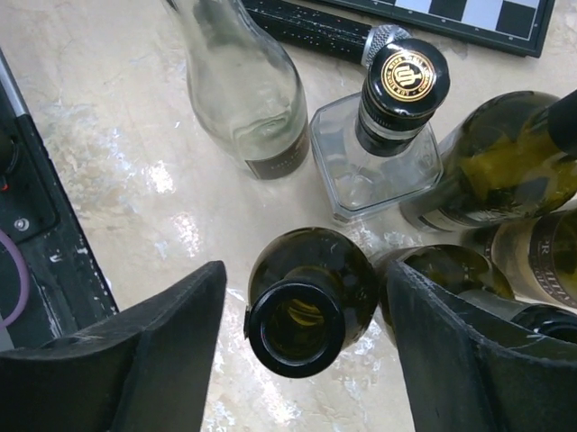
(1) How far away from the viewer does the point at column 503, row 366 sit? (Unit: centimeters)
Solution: 6
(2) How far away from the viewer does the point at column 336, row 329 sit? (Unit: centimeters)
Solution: 12
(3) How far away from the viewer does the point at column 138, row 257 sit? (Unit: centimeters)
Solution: 42
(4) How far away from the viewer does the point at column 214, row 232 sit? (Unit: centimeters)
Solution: 42
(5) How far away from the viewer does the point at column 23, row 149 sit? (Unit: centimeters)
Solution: 43
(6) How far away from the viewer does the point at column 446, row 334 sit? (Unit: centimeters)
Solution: 8
